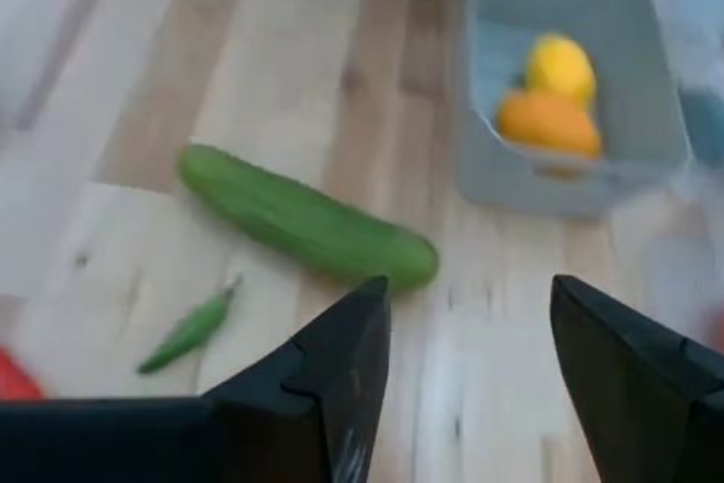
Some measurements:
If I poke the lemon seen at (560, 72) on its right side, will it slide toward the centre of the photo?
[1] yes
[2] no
1
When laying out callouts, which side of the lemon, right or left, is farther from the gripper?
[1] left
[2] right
2
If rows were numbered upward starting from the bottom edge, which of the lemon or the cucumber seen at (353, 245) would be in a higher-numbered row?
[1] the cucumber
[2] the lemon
2
